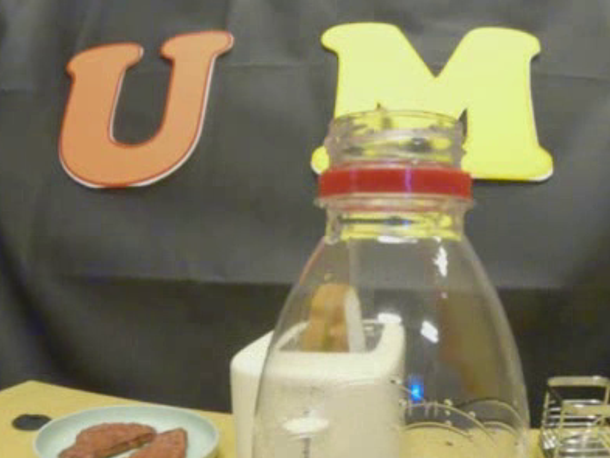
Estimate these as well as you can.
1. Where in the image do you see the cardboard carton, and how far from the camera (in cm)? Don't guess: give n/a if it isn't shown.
n/a
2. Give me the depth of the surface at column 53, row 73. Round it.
86 cm
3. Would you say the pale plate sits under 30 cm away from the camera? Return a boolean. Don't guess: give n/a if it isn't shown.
false
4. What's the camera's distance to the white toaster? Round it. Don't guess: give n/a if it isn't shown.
9 cm
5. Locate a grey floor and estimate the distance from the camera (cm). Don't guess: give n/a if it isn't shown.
n/a
